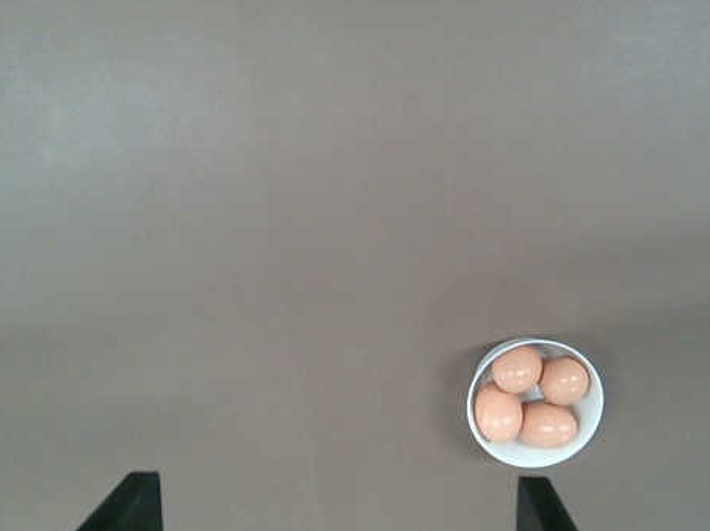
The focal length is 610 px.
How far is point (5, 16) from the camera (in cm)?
51.2
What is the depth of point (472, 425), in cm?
53.1
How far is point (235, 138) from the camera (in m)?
0.529
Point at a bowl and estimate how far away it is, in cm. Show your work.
Location: (514, 453)
Endpoints: (535, 337), (535, 467)
Span in the image = 467 − 337 = 130 px
Physical span ≈ 11.4 cm
Depth = focal length × physical span ÷ span in the image = 610 × 11.4 ÷ 130 = 53.5 cm
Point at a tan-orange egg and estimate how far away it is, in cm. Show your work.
Location: (549, 426)
Endpoints: (523, 421), (577, 430)
Span in the image = √((577 − 523)² + (430 − 421)²) = 55 px
Physical span ≈ 4.6 cm
Depth = focal length × physical span ÷ span in the image = 610 × 4.6 ÷ 55 = 51.0 cm
